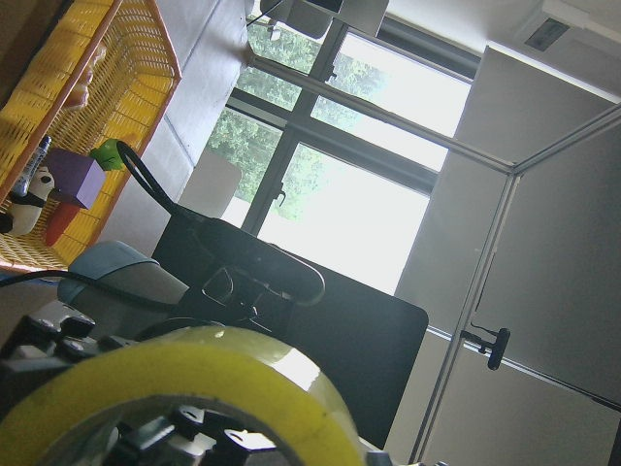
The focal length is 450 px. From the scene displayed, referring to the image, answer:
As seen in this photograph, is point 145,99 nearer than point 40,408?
No

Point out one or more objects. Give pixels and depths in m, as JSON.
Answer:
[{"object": "tape", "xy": [244, 364], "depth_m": 0.117}]

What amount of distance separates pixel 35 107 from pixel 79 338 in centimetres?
43.1

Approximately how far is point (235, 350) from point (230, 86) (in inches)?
52.85

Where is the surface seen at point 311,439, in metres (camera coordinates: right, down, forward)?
(0.000, 0.051, 0.112)

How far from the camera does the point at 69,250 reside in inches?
28.46

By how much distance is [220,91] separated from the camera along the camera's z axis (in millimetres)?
1278

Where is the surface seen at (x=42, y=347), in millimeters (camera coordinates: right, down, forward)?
(-95, 39, 158)

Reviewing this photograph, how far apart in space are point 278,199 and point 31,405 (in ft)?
8.77

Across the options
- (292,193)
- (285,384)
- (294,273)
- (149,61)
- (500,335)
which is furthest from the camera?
(292,193)

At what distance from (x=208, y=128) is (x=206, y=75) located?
21.5 centimetres

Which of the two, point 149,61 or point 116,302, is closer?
point 116,302

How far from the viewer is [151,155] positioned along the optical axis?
1.00m

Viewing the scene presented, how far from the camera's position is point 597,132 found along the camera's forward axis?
3.694ft

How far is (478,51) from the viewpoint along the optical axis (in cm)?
284.6

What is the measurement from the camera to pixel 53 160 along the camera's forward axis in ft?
2.03

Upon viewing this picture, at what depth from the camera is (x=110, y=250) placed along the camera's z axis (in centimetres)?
41.1

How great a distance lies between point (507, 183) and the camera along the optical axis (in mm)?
1402
